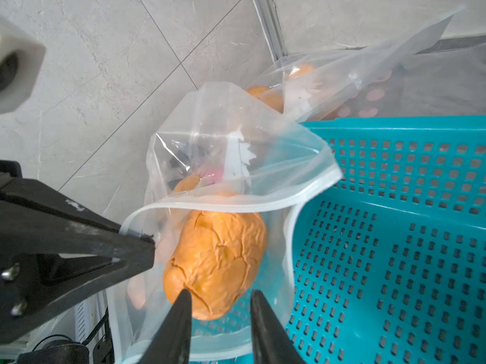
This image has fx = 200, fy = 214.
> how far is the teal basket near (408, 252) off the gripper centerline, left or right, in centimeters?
right by 20.1
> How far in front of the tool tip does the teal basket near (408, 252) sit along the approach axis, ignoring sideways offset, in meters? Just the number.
0.106
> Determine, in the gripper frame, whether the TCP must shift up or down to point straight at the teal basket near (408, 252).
down
